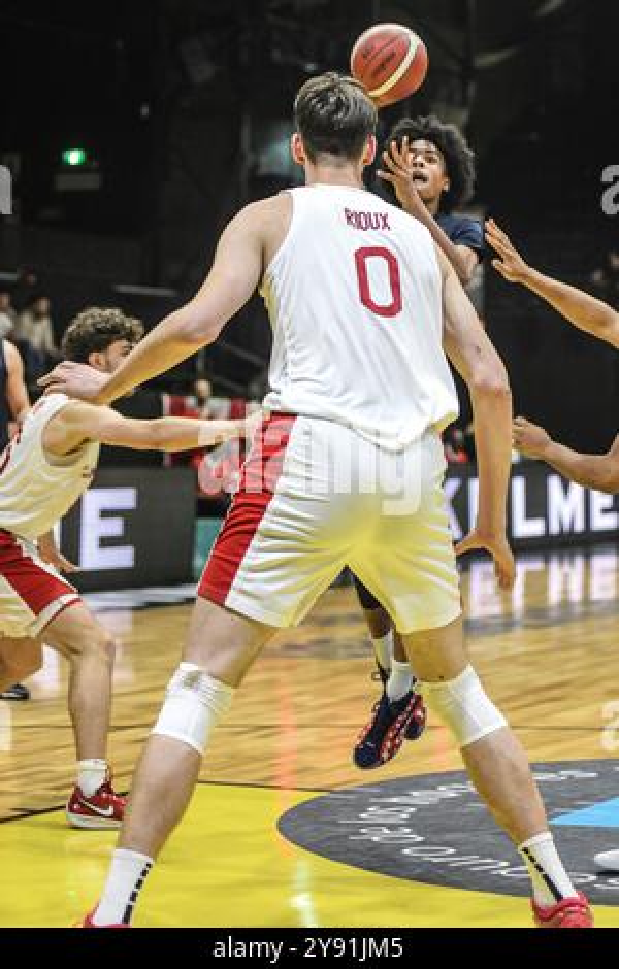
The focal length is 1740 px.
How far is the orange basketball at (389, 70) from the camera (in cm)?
585.2
